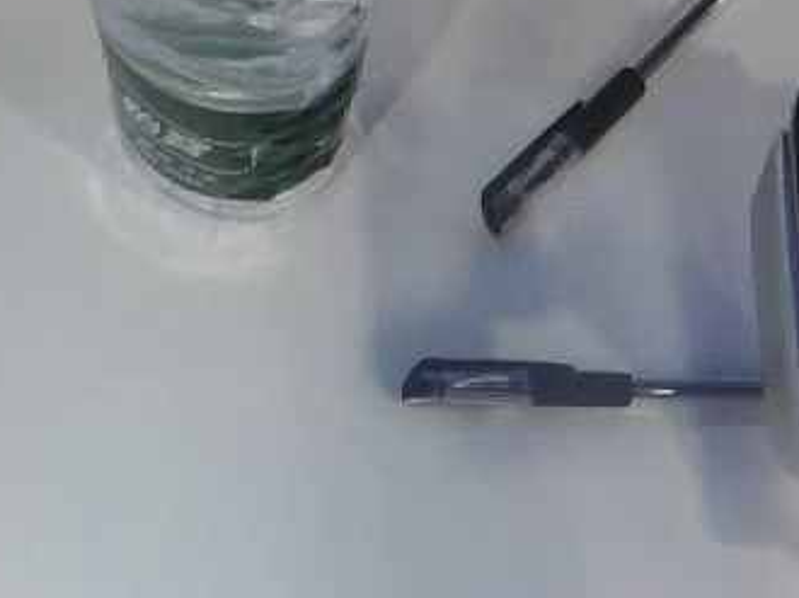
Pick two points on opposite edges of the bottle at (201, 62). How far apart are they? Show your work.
True size ≈ 5.5 cm
Edge pixels: (107, 62), (361, 62)
Size in pixels = 361 − 107 = 254 px
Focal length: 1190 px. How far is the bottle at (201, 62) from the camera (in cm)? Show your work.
Depth = focal length × true size ÷ size in pixels = 1190 × 5.5 ÷ 254 = 25.8 cm
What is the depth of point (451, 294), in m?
0.349
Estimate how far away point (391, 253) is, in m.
0.347
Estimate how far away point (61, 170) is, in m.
0.327
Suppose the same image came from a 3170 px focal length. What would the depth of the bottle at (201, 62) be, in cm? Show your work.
Depth = focal length × true size ÷ size in pixels = 3170 × 5.5 ÷ 254 = 68.6 cm
